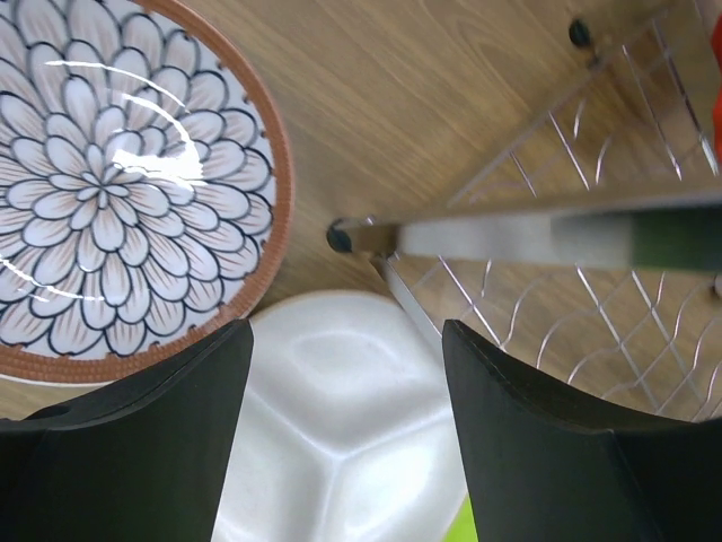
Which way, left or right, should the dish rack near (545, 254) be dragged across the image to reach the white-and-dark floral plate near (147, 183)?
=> left
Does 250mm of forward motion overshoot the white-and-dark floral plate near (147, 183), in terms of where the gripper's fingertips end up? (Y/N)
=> Y
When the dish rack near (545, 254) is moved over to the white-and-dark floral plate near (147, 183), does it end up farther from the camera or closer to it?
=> farther
